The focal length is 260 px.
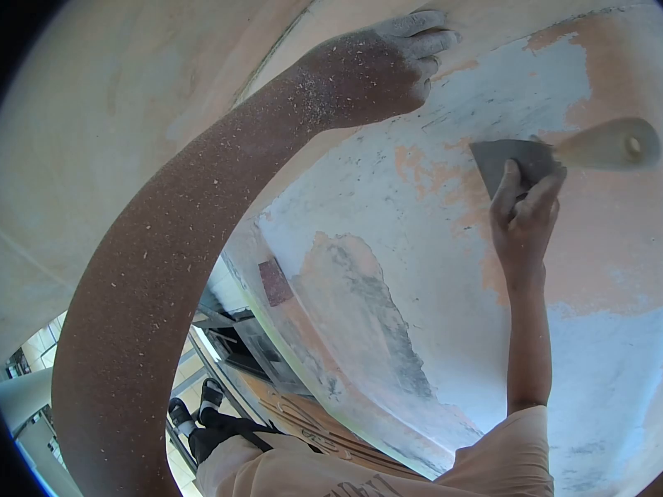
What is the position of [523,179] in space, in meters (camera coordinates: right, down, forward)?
(0.165, -0.063, 0.170)

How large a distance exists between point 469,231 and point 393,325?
0.225 meters

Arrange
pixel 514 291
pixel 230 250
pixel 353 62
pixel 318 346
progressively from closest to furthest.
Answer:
pixel 353 62, pixel 514 291, pixel 230 250, pixel 318 346

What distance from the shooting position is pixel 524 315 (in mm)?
203

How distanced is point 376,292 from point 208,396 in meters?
1.070

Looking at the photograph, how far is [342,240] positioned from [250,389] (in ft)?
9.107

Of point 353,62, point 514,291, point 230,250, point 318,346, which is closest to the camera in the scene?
point 353,62

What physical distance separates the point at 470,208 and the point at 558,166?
140 mm

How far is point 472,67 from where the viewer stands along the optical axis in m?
0.190

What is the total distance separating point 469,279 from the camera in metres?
0.297

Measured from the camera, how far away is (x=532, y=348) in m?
0.205

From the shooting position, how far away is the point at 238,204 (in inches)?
4.45

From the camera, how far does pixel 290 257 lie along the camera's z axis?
54.0 centimetres

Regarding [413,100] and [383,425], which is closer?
[413,100]

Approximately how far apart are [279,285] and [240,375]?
2515mm

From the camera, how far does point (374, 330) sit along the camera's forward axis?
1.511 feet

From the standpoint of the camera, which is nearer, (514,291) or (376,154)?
(514,291)

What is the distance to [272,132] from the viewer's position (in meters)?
0.122

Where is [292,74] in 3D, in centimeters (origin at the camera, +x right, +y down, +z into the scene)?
(-2.8, -10.7, 13.0)

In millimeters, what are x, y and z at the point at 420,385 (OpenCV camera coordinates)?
(176, 282, 445)

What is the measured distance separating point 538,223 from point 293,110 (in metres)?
0.196

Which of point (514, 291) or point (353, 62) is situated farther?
point (514, 291)

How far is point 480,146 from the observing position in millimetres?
213
